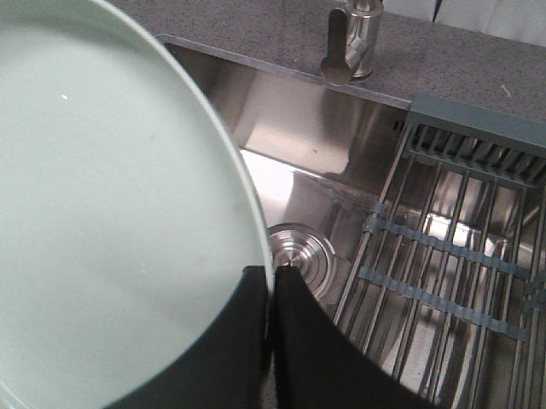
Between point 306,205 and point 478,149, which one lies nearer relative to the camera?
point 478,149

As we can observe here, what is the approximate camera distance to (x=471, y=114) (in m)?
0.504

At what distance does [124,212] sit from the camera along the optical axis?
150mm

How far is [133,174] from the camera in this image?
0.147 meters

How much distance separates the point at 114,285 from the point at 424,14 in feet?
2.011

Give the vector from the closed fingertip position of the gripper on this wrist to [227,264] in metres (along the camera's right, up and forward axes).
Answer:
(-0.015, 0.005, 0.020)

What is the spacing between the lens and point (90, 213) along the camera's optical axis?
15.4cm

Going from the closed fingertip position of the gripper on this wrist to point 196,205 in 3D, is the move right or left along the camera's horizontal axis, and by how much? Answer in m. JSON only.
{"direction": "left", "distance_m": 0.025}

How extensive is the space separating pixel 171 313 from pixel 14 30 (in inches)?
4.43

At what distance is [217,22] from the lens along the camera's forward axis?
0.638 metres

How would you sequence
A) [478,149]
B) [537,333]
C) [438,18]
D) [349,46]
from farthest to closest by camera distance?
[438,18] > [478,149] > [349,46] > [537,333]

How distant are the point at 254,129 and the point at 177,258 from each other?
55.4cm

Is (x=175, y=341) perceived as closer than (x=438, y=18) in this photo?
Yes

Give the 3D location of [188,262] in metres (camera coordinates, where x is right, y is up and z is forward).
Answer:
(-0.028, -0.025, 0.145)

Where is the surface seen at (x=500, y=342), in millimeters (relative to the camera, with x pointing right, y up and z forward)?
(233, -157, 431)

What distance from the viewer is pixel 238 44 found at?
1.983ft

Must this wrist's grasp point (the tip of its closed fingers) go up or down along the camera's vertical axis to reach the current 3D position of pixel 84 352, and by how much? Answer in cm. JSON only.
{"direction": "down", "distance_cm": 3.2}

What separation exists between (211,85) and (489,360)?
51.1 cm

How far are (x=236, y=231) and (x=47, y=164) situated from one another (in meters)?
0.076

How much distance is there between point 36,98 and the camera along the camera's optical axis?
5.96 inches

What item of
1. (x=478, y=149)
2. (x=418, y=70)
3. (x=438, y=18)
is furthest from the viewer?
(x=438, y=18)

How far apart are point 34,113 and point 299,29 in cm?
52.7

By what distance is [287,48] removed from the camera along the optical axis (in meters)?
0.596

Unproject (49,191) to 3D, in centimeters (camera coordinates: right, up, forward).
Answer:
(-8.1, -0.1, 15.6)

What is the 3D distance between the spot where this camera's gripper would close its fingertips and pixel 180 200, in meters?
0.047

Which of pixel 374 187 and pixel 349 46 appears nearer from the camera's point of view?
pixel 349 46

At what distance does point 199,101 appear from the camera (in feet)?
0.434
